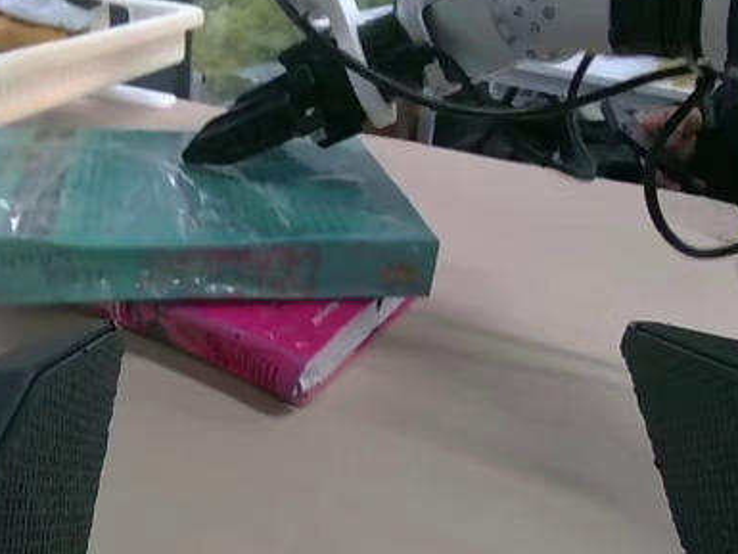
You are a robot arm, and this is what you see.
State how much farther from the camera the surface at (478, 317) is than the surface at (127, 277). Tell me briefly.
by 9.5 cm
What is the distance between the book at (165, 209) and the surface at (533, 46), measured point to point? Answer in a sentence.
I'd say 19.5 cm.
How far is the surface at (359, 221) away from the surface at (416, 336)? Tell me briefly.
~6.9 cm
